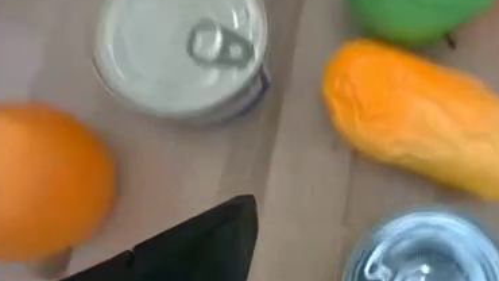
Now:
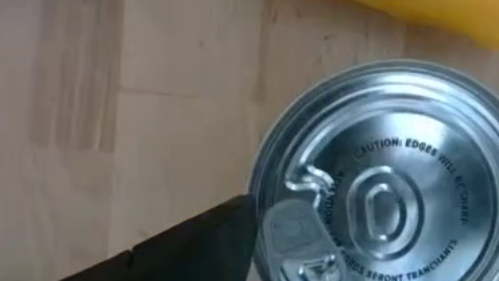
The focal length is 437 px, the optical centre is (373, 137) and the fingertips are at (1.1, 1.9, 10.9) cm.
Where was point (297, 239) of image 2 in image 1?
out of view
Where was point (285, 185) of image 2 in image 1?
[364, 275]
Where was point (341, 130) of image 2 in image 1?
[397, 244]
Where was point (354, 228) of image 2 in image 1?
out of view
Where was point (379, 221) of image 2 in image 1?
out of view
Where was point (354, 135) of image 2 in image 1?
[404, 248]
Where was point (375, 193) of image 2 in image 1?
out of view
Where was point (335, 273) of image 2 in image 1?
out of view
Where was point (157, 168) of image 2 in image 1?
[278, 263]
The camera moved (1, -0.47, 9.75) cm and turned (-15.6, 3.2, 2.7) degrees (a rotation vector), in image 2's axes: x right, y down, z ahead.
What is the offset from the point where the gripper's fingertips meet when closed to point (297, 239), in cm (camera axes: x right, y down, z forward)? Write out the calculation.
Match in image 1: out of view, so can't triangulate
Depth ≈ 11.7 cm
Right of the camera = (x − centre x) × depth / focal length = (297 − 373) × 11.7 / 437 = -2.0 cm
Down from the camera = (y − centre y) × depth / focal length = (239 − 137) × 11.7 / 437 = 2.7 cm
From the fingertips = (right, down, depth) − fingertips = (-2.0, 2.7, 11.7) − (1.1, 1.9, 10.9) = (-3.1, 0.8, 0.8) cm
Between the fingers? maybe
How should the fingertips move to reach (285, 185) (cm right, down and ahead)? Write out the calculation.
Match in image 1: (364, 275)
Lens distortion: small
With the camera's turn undone = (364, 275) rotated by (15.6, -3.2, -2.7) degrees = (344, 153)
Parallax in x = 344 − 285 = 59 px
Pixels from centre = 344 − 373 = -29 px
Depth = (focal length × move right − pixels from centre × move ahead) / parallax = (437 × 1 − (-29) × 9.75) / 59 = (437 − (-282.75)) / 59 = 719.75 / 59 = 12.2 cm
Right of the camera = (x − centre x) × depth / focal length = (285 − 373) × 12.2 / 437 = -2.5 cm
Down from the camera = (y − centre y) × depth / focal length = (185 − 137) × 12.2 / 437 = 1.3 cm
From the fingertips = (right, down, depth) − fingertips = (-2.5, 1.3, 12.2) − (1.1, 1.9, 10.9) = (-3.6, -0.6, 1.3) cm
Between the fingers? maybe
